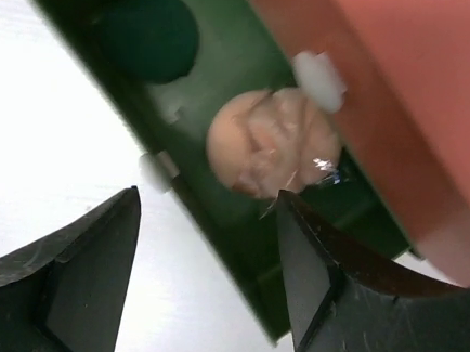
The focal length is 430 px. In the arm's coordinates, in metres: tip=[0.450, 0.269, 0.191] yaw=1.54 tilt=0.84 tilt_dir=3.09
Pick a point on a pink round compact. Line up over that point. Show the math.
Pink round compact: at (273, 143)
Where the gripper would land: (209, 175)
Error right in the picture ≈ 0.031 m
Error up in the picture ≈ 0.018 m
Picture right, in the arm's axes = (cos(yaw), sin(yaw)) = (cos(1.54), sin(1.54)) = (0.031, 1.000)
Picture up, in the arm's axes = (-sin(yaw), cos(yaw)) = (-1.000, 0.031)
Move = error right × picture right + error up × picture up = 0.031 × (0.031, 1.000) + 0.018 × (-1.000, 0.031) = (-0.017, 0.032) m
Goal = tip + move = (0.450, 0.269) + (-0.017, 0.032) = (0.433, 0.301) m
Distance to move = √((-0.017)² + 0.032²) = 0.036 m
Lined up already (within 0.02 m)? 0.036 ≥ 0.02, so no
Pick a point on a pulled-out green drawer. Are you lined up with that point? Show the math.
Pulled-out green drawer: at (246, 51)
Where the gripper would land: (209, 175)
Error right in the picture ≈ 0.021 m
Error up in the picture ≈ 0.071 m
Picture right, in the arm's axes = (cos(yaw), sin(yaw)) = (cos(1.54), sin(1.54)) = (0.031, 1.000)
Picture up, in the arm's axes = (-sin(yaw), cos(yaw)) = (-1.000, 0.031)
Move = error right × picture right + error up × picture up = 0.021 × (0.031, 1.000) + 0.071 × (-1.000, 0.031) = (-0.070, 0.023) m
Goal = tip + move = (0.450, 0.269) + (-0.070, 0.023) = (0.380, 0.292) m
Distance to move = √((-0.070)² + 0.023²) = 0.074 m
Lined up (within 0.02 m)? 0.074 ≥ 0.02, so no
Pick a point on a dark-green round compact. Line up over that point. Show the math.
Dark-green round compact: at (146, 35)
Where the gripper would land: (209, 175)
Error right in the picture ≈ -0.034 m
Error up in the picture ≈ 0.077 m
Picture right, in the arm's axes = (cos(yaw), sin(yaw)) = (cos(1.54), sin(1.54)) = (0.031, 1.000)
Picture up, in the arm's axes = (-sin(yaw), cos(yaw)) = (-1.000, 0.031)
Move = error right × picture right + error up × picture up = -0.034 × (0.031, 1.000) + 0.077 × (-1.000, 0.031) = (-0.078, -0.032) m
Goal = tip + move = (0.450, 0.269) + (-0.078, -0.032) = (0.372, 0.237) m
Distance to move = √((-0.078)² + (-0.032)²) = 0.084 m
Lined up already (within 0.02 m)? 0.084 ≥ 0.02, so no
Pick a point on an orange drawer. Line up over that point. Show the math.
Orange drawer: at (408, 18)
Where the gripper would land: (209, 175)
Error right in the picture ≈ 0.048 m
Error up in the picture ≈ 0.052 m
Picture right, in the arm's axes = (cos(yaw), sin(yaw)) = (cos(1.54), sin(1.54)) = (0.031, 1.000)
Picture up, in the arm's axes = (-sin(yaw), cos(yaw)) = (-1.000, 0.031)
Move = error right × picture right + error up × picture up = 0.048 × (0.031, 1.000) + 0.052 × (-1.000, 0.031) = (-0.051, 0.050) m
Goal = tip + move = (0.450, 0.269) + (-0.051, 0.050) = (0.399, 0.319) m
Distance to move = √((-0.051)² + 0.050²) = 0.071 m
Lined up already (within 0.02 m)? 0.071 ≥ 0.02, so no
